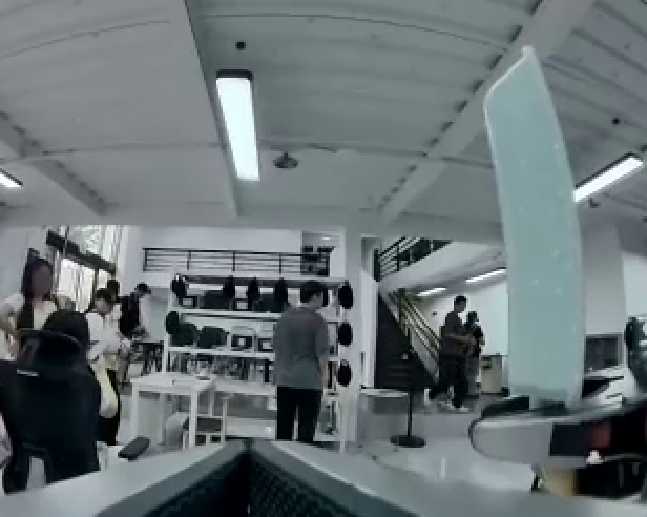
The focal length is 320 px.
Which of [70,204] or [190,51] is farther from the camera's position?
[70,204]

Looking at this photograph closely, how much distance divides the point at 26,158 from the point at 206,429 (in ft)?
10.540

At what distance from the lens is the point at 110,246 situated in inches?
193.93

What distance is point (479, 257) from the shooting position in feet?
18.672

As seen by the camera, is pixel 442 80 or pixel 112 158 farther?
pixel 112 158

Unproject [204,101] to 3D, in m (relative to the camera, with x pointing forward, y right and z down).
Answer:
(2.006, -0.781, -1.114)

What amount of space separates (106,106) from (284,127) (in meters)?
1.537

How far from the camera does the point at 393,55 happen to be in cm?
201.1

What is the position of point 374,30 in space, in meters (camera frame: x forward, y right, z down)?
(1.814, 0.370, -1.416)

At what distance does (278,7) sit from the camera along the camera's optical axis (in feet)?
5.252

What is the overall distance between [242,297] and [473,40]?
3.116 m

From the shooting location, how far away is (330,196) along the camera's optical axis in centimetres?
414.8

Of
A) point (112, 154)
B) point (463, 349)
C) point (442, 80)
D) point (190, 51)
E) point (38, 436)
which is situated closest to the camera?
point (38, 436)

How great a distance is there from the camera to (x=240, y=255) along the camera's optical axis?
522.2cm

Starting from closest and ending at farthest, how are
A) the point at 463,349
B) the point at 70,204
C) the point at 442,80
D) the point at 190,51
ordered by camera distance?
1. the point at 190,51
2. the point at 442,80
3. the point at 70,204
4. the point at 463,349

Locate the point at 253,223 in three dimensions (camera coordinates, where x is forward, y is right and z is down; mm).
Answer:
(4247, -945, -485)

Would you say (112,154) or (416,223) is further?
(416,223)

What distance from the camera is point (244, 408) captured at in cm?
420.7

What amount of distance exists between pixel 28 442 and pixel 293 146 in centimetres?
287.2

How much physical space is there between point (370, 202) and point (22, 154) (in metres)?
4.116

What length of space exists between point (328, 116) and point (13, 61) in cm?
249.6

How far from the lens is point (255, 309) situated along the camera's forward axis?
3423 millimetres

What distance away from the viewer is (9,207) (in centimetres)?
341.5
